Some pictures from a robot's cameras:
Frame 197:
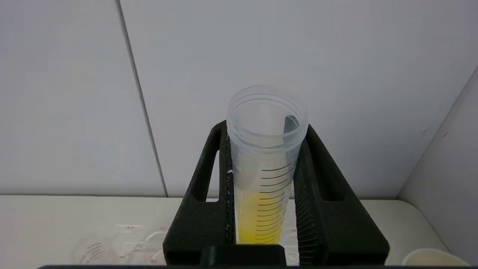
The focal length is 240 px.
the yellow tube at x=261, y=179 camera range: 10.7 cm
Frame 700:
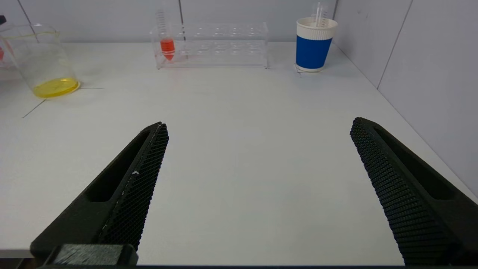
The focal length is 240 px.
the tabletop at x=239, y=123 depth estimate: 36.3 cm
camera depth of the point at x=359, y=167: 29.4 cm
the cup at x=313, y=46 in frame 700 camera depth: 46.2 cm
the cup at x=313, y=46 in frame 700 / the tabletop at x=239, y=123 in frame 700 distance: 23.1 cm
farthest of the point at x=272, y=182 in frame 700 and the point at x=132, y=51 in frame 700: The point at x=132, y=51 in frame 700
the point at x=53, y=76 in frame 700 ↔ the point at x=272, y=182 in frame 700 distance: 41.3 cm
